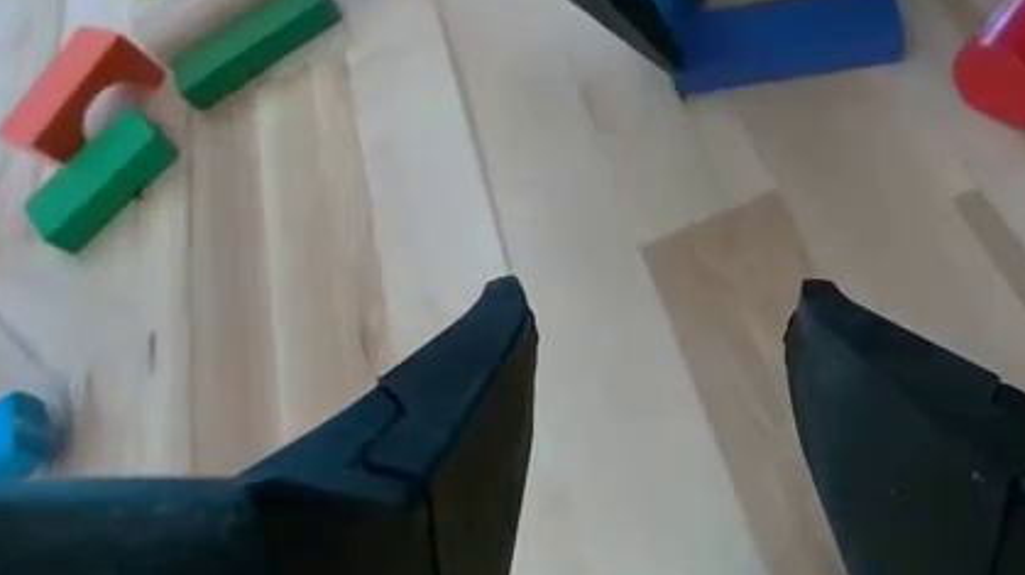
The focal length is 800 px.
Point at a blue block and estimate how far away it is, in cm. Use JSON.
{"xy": [818, 33], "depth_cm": 25.4}
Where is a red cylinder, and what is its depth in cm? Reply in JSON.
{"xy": [1021, 64], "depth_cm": 21.5}
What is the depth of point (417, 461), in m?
0.060
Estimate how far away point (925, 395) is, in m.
0.072
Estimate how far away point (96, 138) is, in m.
0.335
